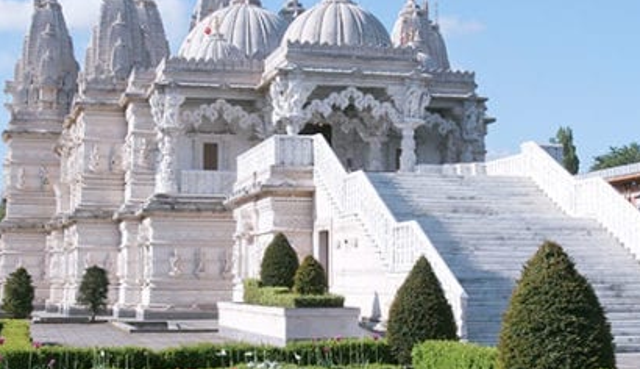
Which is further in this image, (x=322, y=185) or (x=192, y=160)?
(x=192, y=160)

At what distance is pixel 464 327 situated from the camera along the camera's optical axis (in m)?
21.7

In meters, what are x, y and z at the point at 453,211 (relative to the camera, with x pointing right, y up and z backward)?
(3.51, -0.72, -29.45)

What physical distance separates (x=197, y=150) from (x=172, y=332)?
13019 millimetres

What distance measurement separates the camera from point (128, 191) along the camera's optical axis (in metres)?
47.0

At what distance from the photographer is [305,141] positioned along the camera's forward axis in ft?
113

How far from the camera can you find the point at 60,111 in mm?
66491

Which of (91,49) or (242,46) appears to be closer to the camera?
(242,46)

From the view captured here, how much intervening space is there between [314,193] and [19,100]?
3932 centimetres

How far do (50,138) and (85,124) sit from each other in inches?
605

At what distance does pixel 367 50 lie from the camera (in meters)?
40.0

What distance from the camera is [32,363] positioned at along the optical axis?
18880mm

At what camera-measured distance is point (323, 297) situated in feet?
78.2

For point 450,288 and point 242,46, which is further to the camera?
point 242,46

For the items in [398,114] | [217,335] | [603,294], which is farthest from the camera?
[398,114]

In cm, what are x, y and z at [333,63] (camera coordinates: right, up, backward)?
(47, 423, -3939)

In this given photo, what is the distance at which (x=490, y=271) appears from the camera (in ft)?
80.7

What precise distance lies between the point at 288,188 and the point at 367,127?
10482 millimetres

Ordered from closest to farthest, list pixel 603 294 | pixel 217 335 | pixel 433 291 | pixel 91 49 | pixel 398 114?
pixel 433 291 → pixel 603 294 → pixel 217 335 → pixel 398 114 → pixel 91 49

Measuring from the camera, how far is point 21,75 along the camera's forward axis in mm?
68851

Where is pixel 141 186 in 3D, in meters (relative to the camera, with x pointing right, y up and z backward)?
(-7.36, -0.10, -46.68)

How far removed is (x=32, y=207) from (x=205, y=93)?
82.8 ft

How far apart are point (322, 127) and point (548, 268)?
1194 inches
